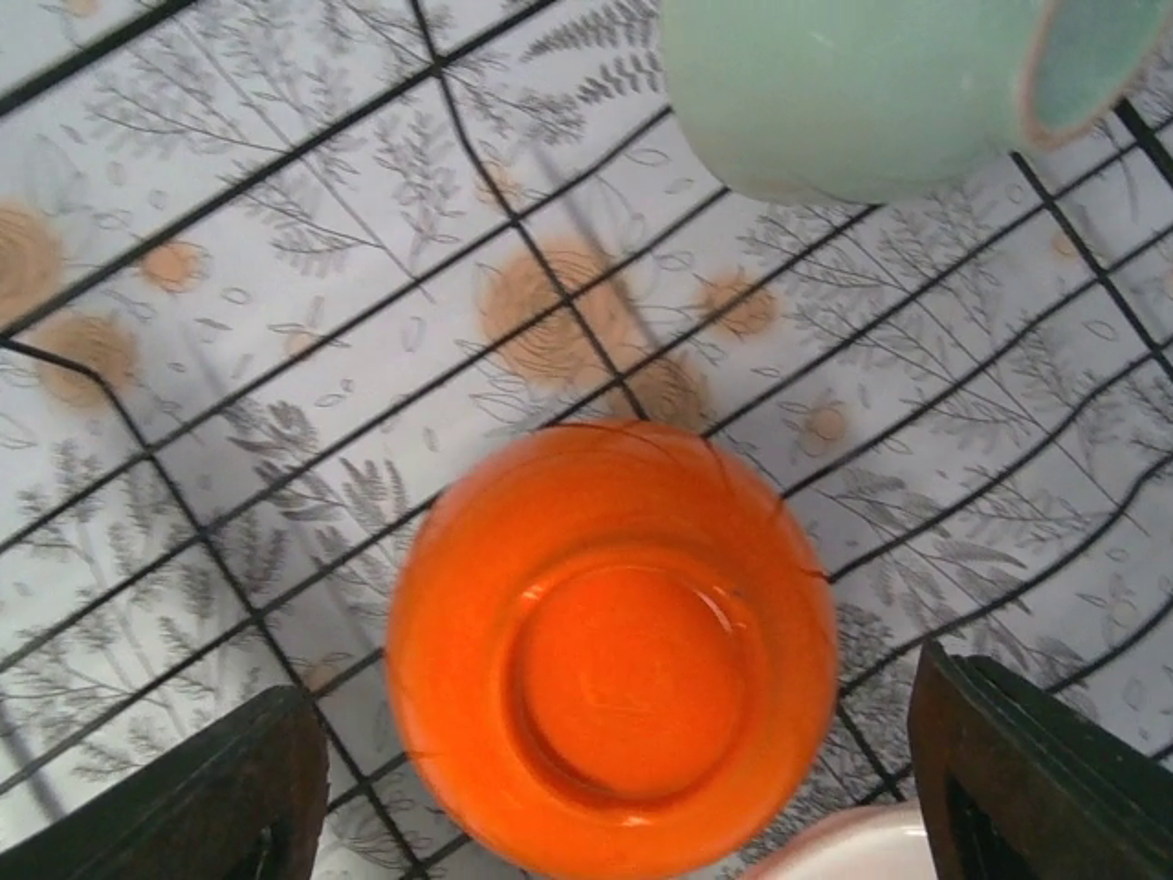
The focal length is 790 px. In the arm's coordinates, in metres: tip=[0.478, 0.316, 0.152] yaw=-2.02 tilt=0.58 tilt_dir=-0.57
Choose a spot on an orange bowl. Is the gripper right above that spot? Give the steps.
Orange bowl: pixel (611, 642)
Spot straight below the gripper: (595, 661)
Offset right in the picture ~ 0.003 m
Offset up in the picture ~ 0.004 m
Picture right, in the arm's axes = (cos(yaw), sin(yaw)) = (cos(-2.02), sin(-2.02)) = (-0.434, -0.901)
Picture up, in the arm's axes = (-sin(yaw), cos(yaw)) = (0.901, -0.434)
Move = offset right * picture right + offset up * picture up = 0.003 * (-0.434, -0.901) + 0.004 * (0.901, -0.434) = (0.002, -0.004) m
Goal = tip + move = (0.478, 0.316) + (0.002, -0.004) = (0.480, 0.312) m
Distance to move = sqrt(0.002**2 + (-0.004)**2) = 0.004 m
Lined up (within 0.02 m)? 0.004 < 0.02, so yes
